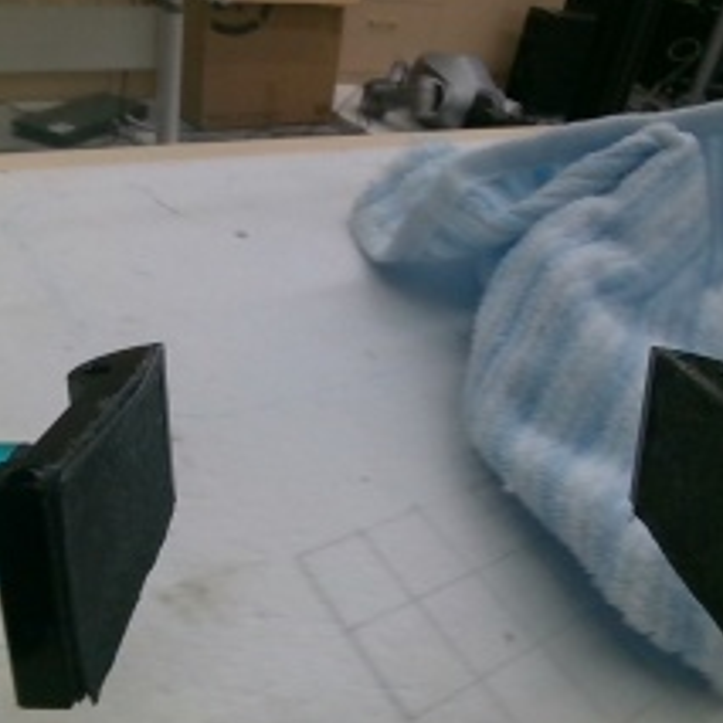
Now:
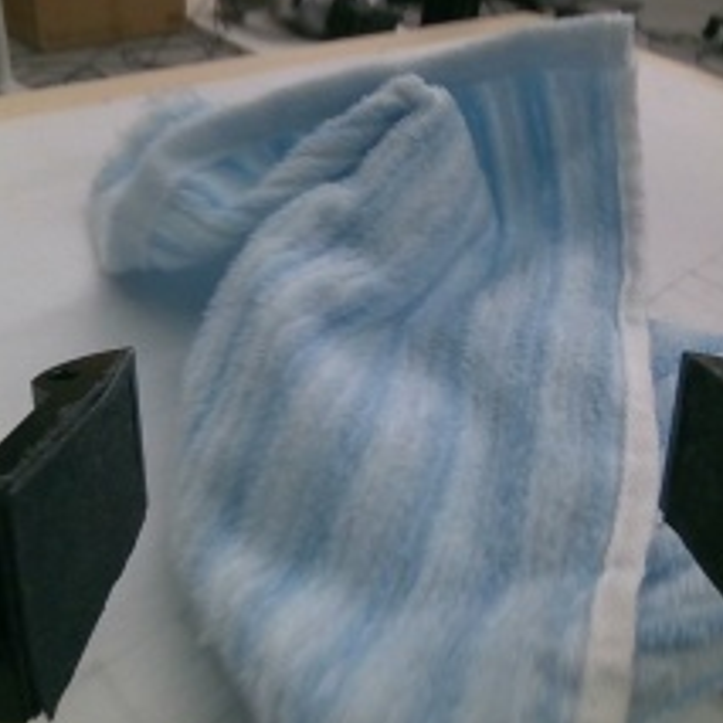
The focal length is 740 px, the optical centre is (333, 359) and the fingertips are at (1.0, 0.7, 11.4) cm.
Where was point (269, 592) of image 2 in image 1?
[561, 459]
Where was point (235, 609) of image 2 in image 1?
[540, 463]
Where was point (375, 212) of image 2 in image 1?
[635, 216]
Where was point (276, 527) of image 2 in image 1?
[564, 419]
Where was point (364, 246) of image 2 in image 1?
[624, 240]
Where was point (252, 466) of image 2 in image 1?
[549, 374]
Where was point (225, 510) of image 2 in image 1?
[521, 406]
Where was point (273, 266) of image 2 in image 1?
[555, 246]
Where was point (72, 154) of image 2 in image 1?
[330, 182]
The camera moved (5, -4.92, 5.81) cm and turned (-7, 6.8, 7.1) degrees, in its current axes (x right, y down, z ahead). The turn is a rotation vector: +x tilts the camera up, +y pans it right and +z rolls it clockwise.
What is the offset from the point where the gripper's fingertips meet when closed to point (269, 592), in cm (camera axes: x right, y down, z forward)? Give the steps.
Match in image 1: (561, 459)
Lens distortion: small
Corrected for the turn = (561, 459) rotated by (7, -6.8, -7.1) degrees = (471, 344)
Parallax in y = 344 - 592 = -248 px
Pixels from centre = 344 - 359 = -15 px
Depth = (focal length * move down - pixels from centre * move ahead) / parallax = (740 * (-4.92) - (-15) * 5.81) / (-248) = (-3640.8 - (-87.15)) / (-248) = -3553.65 / (-248) = 14.3 cm
Right of the camera = (x - centre x) * depth / focal length = (269 - 333) * 14.3 / 740 = -1.2 cm
Down from the camera = (y - centre y) * depth / focal length = (592 - 359) * 14.3 / 740 = 4.5 cm
From the fingertips = (right, down, depth) - fingertips = (-1.2, 4.5, 14.3) - (1.0, 0.7, 11.4) = (-2.2, 3.8, 2.9) cm
Would closing now pinch that exact spot? no
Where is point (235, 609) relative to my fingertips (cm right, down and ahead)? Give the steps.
Match in image 1: (540, 463)
Lens distortion: small
Corrected for the turn = (540, 463) rotated by (7, -6.8, -7.1) degrees = (452, 350)
Parallax in y = 350 - 609 = -259 px
Pixels from centre = 350 - 359 = -9 px
Depth = (focal length * move down - pixels from centre * move ahead) / parallax = (740 * (-4.92) - (-9) * 5.81) / (-259) = (-3640.8 - (-52.29)) / (-259) = -3588.51 / (-259) = 13.9 cm
Right of the camera = (x - centre x) * depth / focal length = (235 - 333) * 13.9 / 740 = -1.8 cm
Down from the camera = (y - centre y) * depth / focal length = (609 - 359) * 13.9 / 740 = 4.7 cm
From the fingertips = (right, down, depth) - fingertips = (-1.8, 4.7, 13.9) - (1.0, 0.7, 11.4) = (-2.8, 4.0, 2.5) cm
Would closing now pinch that exact spot? no
